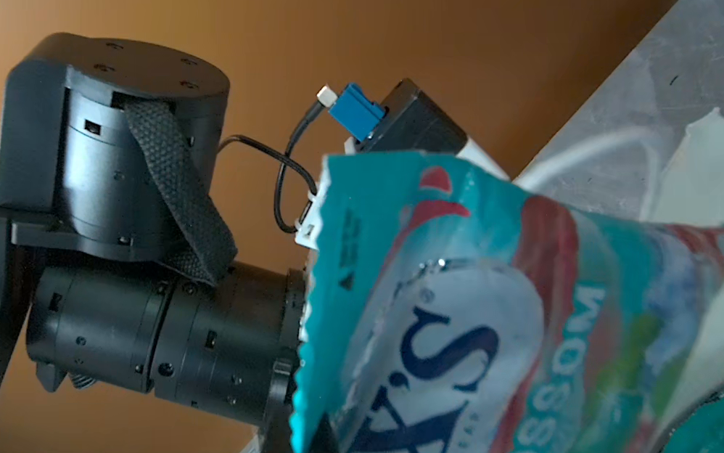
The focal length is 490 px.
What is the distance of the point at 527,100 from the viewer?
24.46 inches

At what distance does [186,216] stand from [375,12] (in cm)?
40.2

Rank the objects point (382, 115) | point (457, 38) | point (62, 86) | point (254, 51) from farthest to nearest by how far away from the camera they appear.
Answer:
point (457, 38), point (254, 51), point (382, 115), point (62, 86)

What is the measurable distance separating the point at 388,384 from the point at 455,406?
15 millimetres

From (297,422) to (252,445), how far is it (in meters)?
0.741

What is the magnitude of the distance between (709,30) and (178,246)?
598mm

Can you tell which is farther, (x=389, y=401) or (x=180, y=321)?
(x=180, y=321)

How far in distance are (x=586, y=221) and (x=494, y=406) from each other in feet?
0.135

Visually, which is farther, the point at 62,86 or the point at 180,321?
the point at 180,321

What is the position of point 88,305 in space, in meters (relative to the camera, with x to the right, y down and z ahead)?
(-0.102, 0.027, 0.175)

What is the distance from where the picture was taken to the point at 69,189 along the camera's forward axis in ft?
0.494

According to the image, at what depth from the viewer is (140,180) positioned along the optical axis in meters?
0.153

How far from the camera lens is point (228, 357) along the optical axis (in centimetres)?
18.5

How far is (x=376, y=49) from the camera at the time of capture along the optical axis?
521 millimetres

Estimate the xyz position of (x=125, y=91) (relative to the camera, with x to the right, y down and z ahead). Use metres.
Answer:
(-0.073, -0.039, 0.139)

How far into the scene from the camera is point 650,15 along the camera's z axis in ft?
2.032

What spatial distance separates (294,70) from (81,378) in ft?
1.242

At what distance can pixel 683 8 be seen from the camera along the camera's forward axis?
57.3cm

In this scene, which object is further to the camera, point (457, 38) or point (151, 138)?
point (457, 38)

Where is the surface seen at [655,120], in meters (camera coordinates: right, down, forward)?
(0.299, -0.107, 0.541)

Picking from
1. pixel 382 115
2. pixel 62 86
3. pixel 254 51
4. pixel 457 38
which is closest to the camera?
pixel 62 86

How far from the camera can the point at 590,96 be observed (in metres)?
0.608

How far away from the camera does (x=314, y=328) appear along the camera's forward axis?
7.9 centimetres
